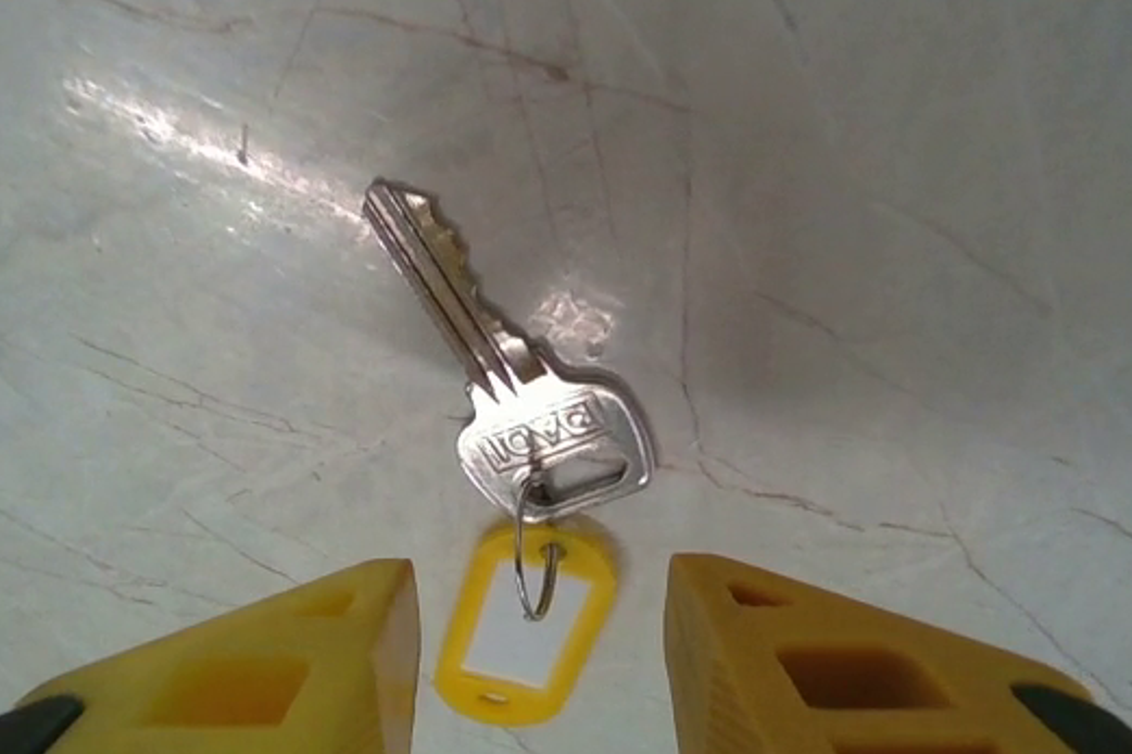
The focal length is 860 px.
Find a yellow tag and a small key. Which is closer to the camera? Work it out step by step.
Yellow tag: pixel (507, 670), depth ≈ 13.9 cm
Small key: pixel (557, 442), depth ≈ 11.3 cm
Depths: 11.3 < 13.9
Closer to the camera: small key
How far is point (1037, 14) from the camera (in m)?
0.082
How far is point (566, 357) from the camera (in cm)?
10.8
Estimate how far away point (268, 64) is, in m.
0.093
